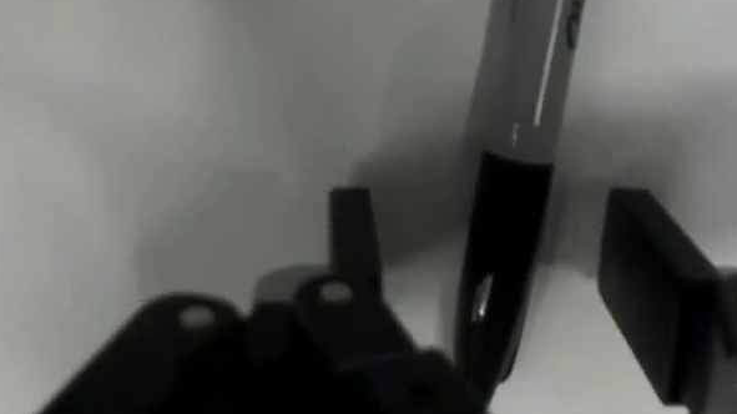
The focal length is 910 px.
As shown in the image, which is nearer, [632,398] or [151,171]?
[151,171]

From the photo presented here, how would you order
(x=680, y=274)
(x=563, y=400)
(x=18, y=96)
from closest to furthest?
1. (x=680, y=274)
2. (x=18, y=96)
3. (x=563, y=400)

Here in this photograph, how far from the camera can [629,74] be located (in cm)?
16.5

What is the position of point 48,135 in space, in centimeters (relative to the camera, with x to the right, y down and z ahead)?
(-5.8, -1.3, 16.2)

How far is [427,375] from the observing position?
0.332ft

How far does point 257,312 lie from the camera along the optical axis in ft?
0.430

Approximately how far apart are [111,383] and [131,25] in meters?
0.073

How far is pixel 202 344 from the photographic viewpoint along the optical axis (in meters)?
0.112

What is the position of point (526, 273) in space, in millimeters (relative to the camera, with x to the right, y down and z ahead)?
(29, 12, 172)

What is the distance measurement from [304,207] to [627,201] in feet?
0.188

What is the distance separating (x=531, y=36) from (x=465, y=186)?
3.1 cm

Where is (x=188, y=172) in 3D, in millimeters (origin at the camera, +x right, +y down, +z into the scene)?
(-33, -6, 166)

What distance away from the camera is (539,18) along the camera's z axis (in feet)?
0.509

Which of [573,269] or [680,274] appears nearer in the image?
[680,274]

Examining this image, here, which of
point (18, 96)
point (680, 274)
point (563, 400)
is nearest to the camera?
point (680, 274)

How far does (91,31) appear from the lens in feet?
0.510

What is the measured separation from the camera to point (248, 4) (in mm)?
155

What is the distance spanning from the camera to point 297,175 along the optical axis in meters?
0.168

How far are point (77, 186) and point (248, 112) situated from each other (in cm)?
3.5

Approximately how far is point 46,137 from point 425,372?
0.306 feet

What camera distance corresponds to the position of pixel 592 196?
173mm

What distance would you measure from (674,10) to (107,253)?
0.111m
